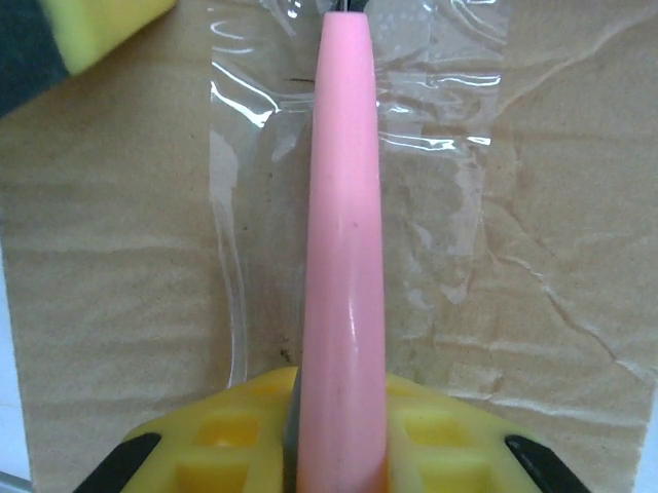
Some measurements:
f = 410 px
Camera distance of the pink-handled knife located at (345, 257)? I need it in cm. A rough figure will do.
Roughly 6 cm.

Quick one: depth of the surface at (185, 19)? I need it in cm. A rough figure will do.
Roughly 11 cm.

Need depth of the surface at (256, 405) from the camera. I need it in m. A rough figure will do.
Roughly 0.07 m.

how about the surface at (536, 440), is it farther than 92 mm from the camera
No.

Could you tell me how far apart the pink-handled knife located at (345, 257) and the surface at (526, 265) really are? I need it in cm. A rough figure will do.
Roughly 8 cm.

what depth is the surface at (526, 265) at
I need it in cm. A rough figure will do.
Roughly 12 cm.

